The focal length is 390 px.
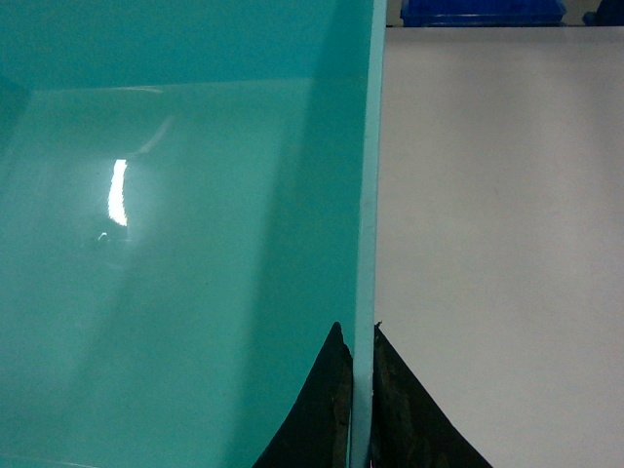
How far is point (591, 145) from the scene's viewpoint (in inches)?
14.28

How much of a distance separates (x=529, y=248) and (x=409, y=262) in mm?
100

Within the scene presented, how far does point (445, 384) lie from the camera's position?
27.6 cm

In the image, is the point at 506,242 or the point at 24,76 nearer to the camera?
the point at 24,76

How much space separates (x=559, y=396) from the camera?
26.6 centimetres

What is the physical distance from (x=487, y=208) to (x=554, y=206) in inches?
2.21

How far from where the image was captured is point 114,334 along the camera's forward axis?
0.190 m

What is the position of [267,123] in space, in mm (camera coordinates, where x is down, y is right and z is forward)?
(-64, -28, 214)

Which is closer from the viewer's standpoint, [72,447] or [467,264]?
[72,447]

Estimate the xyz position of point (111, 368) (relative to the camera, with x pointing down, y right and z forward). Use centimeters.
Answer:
(6.1, -9.8, 18.4)

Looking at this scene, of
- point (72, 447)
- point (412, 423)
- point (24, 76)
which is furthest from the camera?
point (24, 76)

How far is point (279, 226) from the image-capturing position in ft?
0.635

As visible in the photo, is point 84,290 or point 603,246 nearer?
point 84,290

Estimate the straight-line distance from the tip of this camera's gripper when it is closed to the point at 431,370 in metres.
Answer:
0.207

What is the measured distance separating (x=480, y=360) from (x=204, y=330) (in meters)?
0.202

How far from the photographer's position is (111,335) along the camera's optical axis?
0.190 metres

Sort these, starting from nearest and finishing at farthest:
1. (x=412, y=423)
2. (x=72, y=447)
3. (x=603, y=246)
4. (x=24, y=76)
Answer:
(x=412, y=423) < (x=72, y=447) < (x=24, y=76) < (x=603, y=246)

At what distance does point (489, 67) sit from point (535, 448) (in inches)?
14.41

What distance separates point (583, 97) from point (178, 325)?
1.411 ft

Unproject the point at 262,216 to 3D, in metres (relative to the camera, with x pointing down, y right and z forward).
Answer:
(-0.012, -0.028, 0.197)

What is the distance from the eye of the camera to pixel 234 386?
0.172 meters

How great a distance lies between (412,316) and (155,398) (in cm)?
19.3

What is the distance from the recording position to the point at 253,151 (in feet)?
0.690

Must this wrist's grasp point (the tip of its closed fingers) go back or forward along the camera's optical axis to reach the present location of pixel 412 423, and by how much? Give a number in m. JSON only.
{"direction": "back", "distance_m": 0.034}

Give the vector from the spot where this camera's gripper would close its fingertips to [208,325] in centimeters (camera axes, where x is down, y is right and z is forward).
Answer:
(1.7, -6.1, 8.2)

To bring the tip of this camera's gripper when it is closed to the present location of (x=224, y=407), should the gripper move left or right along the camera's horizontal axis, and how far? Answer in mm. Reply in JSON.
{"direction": "left", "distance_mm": 50}

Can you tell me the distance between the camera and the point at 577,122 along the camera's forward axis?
37.7cm
